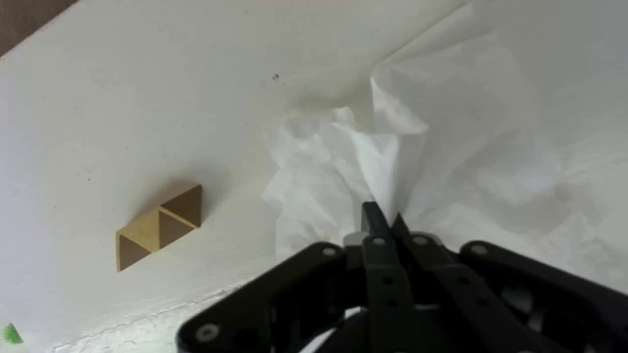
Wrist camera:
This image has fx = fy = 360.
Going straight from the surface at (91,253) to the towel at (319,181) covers 16.6 centimeters.
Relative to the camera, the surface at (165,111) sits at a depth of 19.4 centimeters.
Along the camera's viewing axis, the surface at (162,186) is 20.8 centimeters out.
